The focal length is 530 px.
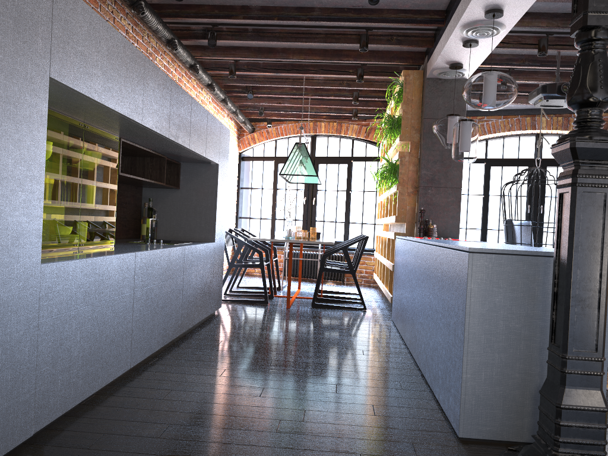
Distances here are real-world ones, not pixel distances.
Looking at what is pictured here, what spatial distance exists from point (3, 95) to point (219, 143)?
3.09m

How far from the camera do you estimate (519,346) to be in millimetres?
2266

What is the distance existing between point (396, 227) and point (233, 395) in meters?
4.76

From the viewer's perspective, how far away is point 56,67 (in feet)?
6.74

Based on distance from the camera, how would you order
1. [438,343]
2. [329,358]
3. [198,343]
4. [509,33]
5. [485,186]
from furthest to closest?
[485,186] → [509,33] → [198,343] → [329,358] → [438,343]

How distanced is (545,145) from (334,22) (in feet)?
139

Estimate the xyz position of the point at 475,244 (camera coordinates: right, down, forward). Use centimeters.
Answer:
(99, 7, 305)

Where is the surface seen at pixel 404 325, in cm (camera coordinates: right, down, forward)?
(81, 75, 424)

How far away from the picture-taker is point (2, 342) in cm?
181

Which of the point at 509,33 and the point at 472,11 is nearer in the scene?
the point at 472,11

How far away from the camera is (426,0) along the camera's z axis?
4171 millimetres

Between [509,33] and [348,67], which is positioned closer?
[509,33]

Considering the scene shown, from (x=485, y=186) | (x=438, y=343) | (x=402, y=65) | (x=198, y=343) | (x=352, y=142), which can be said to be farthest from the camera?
(x=352, y=142)

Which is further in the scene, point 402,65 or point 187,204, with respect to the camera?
point 402,65

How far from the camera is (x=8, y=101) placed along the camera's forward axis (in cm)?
177

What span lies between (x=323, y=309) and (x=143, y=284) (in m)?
2.87

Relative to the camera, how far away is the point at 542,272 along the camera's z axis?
226cm

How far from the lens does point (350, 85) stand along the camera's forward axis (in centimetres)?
644

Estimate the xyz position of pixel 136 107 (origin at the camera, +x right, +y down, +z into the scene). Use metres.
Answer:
(-0.91, -0.67, 2.86)

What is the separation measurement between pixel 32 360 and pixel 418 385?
2.06 m

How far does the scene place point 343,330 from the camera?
15.1 ft

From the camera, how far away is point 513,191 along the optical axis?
141 ft

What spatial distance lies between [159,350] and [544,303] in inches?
97.0
